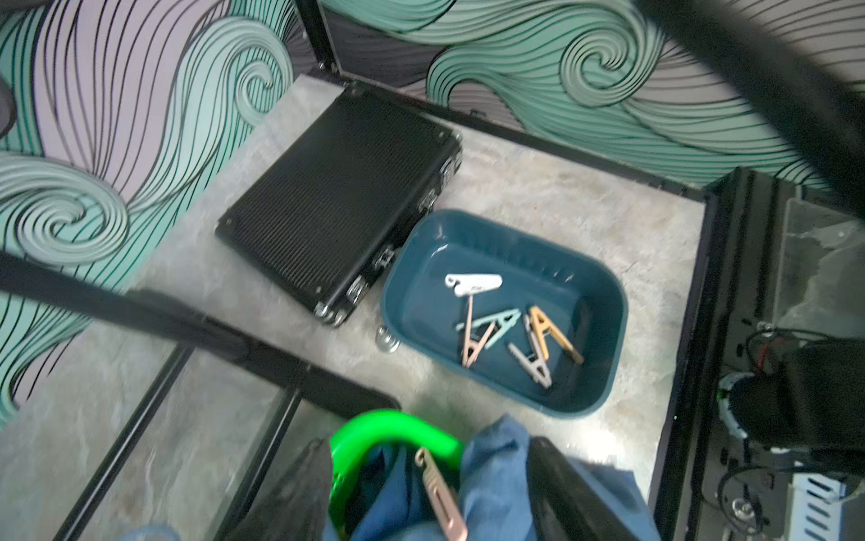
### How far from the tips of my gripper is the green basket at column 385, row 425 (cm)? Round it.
18

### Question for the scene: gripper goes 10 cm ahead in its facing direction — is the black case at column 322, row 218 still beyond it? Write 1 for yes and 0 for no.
1

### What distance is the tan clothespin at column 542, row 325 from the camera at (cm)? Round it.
36

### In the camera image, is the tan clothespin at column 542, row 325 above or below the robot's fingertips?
above

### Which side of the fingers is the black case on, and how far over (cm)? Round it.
left: 13

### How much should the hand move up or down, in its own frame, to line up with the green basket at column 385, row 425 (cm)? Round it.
down: 13

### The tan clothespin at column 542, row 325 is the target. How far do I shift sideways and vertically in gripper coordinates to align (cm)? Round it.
right: 14, down: 12

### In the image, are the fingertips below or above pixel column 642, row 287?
below

